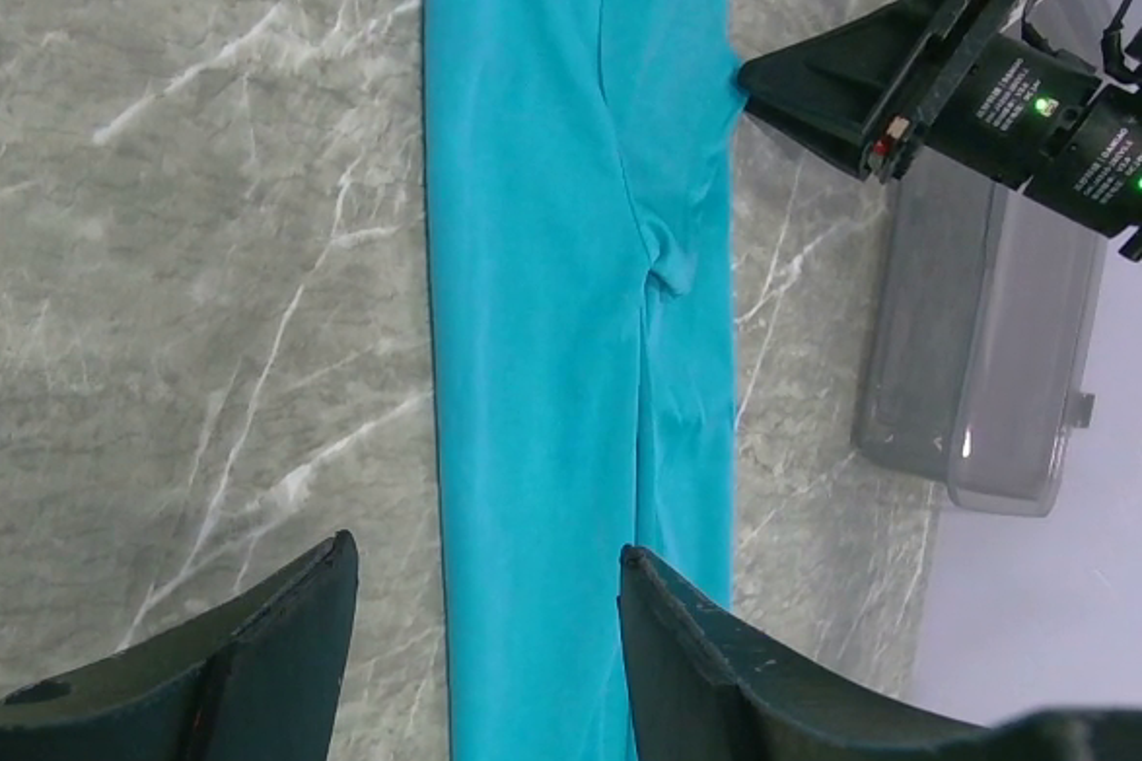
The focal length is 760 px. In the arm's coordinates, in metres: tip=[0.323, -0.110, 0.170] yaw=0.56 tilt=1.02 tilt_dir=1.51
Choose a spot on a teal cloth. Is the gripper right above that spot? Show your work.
Teal cloth: at (582, 113)
Going straight down, the gripper lands at: (190, 476)
Offset right in the image ≈ 0.167 m
Offset up in the image ≈ 0.152 m
Image right, in the arm's axes = (cos(yaw), sin(yaw)) = (cos(0.56), sin(0.56)) = (0.847, 0.531)
Image up, in the arm's axes = (-sin(yaw), cos(yaw)) = (-0.531, 0.847)
Move = offset right × image right + offset up × image up = 0.167 × (0.847, 0.531) + 0.152 × (-0.531, 0.847) = (0.061, 0.217) m
New position = tip + move = (0.323, -0.110) + (0.061, 0.217) = (0.384, 0.107) m
Distance to move = √(0.061² + 0.217²) = 0.225 m
Lined up (within 0.02 m)? 0.225 ≥ 0.02, so no
